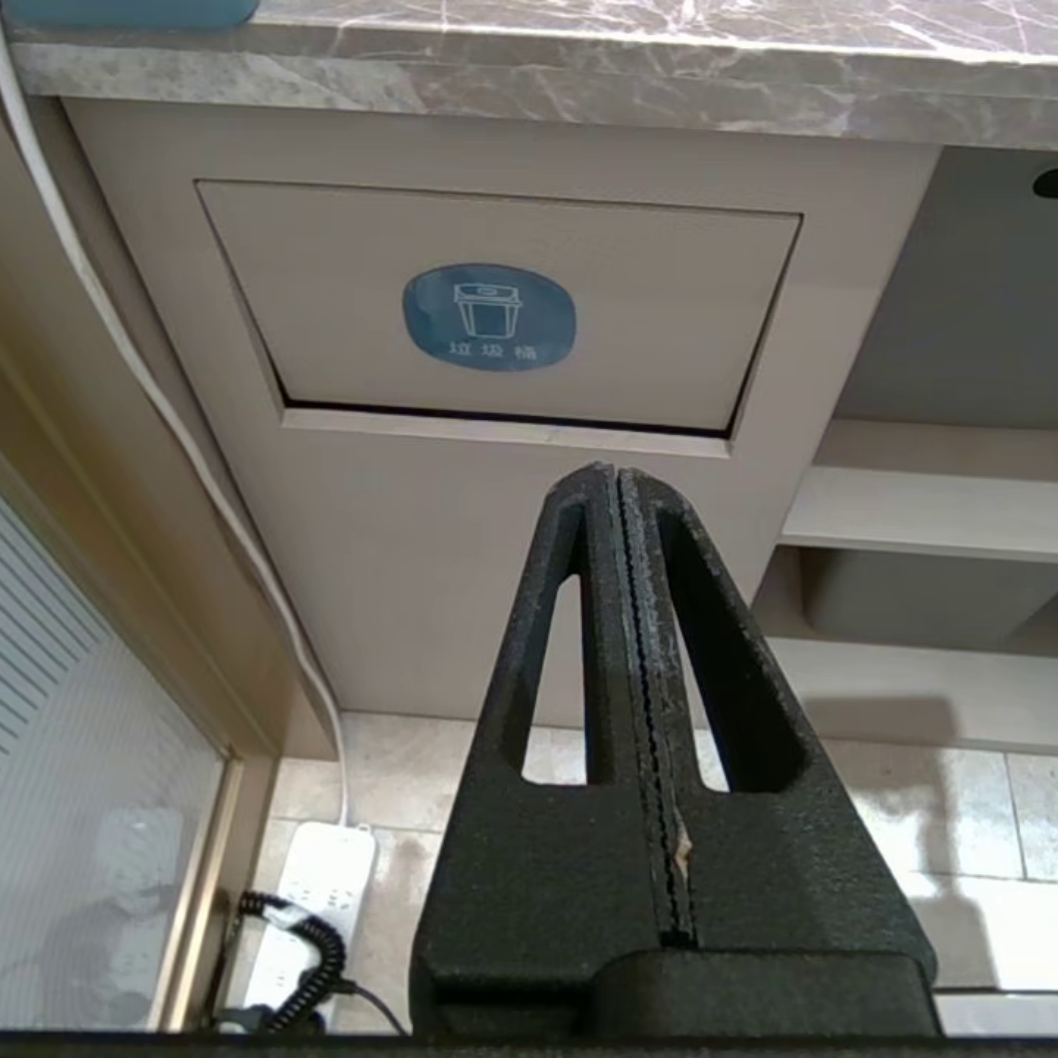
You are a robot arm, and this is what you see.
How much is the width of the round blue sticker (cm)? Roughly is fine. Reply in plain English. -> To grasp the round blue sticker, the gripper must open about 10cm.
What depth does the camera see the round blue sticker at (cm)? Roughly is fine. Reply in plain English. -> In this image, the depth of the round blue sticker is roughly 56cm.
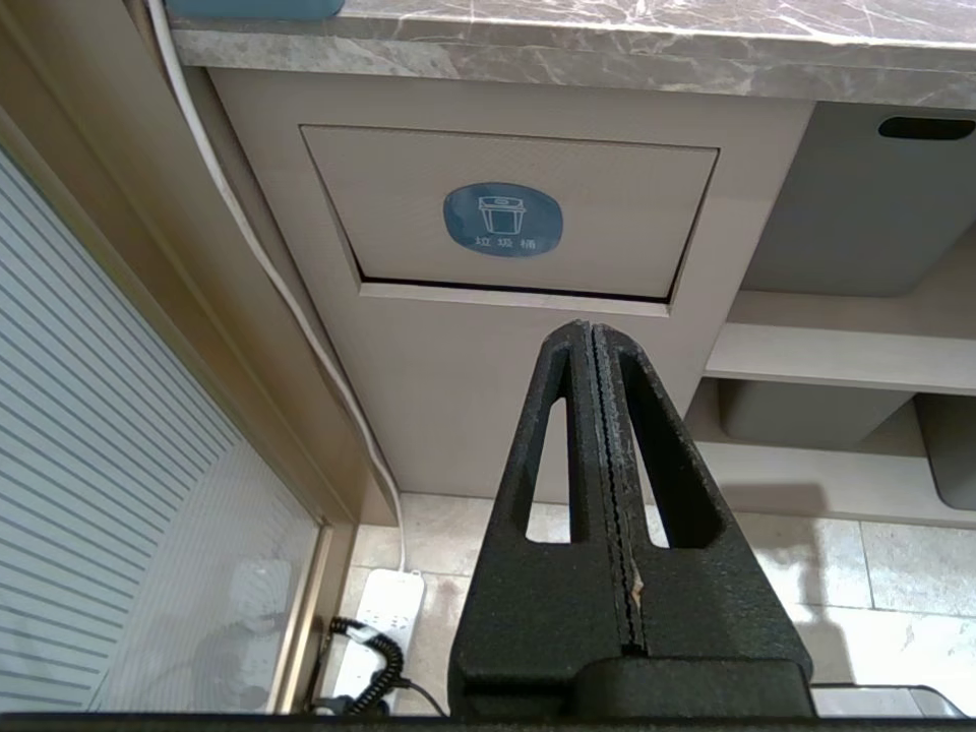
What depth does the camera see the power strip at (cm)? Roughly is fine. Reply in plain English. -> In this image, the depth of the power strip is roughly 104cm.
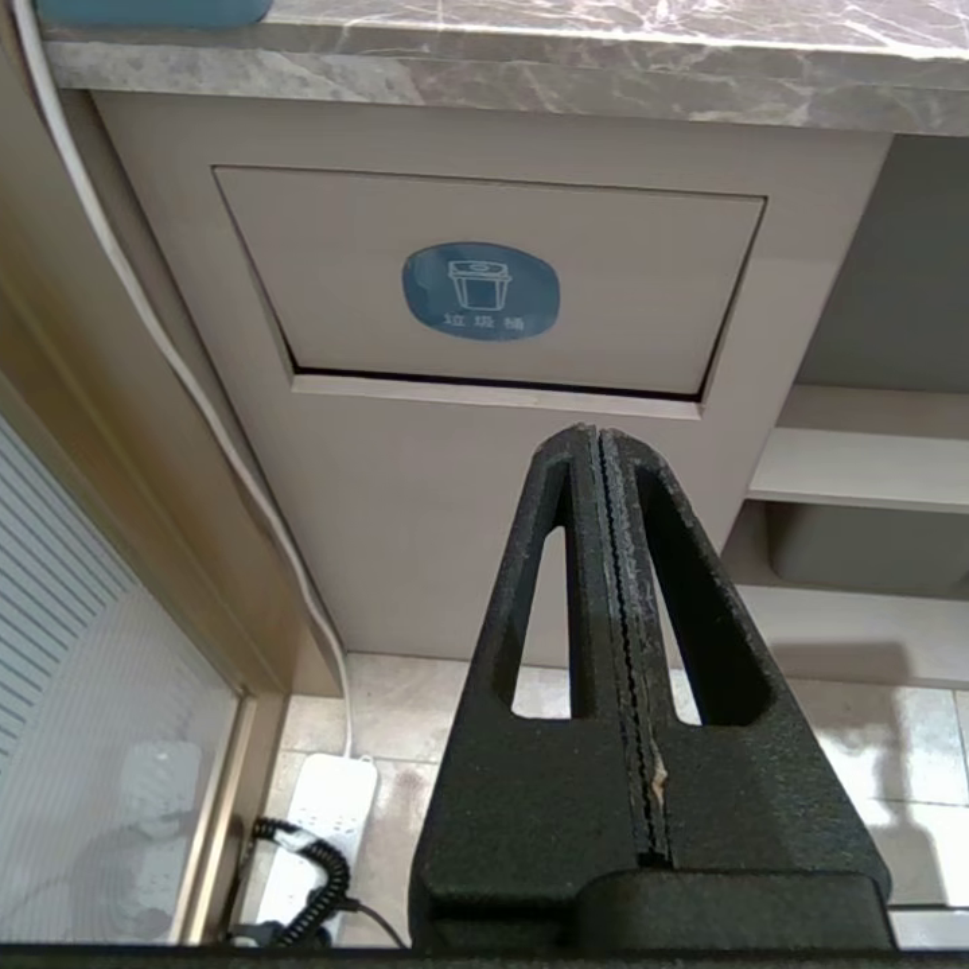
What depth does the camera see the power strip at (cm)? Roughly is fine. Reply in plain English. -> In this image, the depth of the power strip is roughly 105cm.
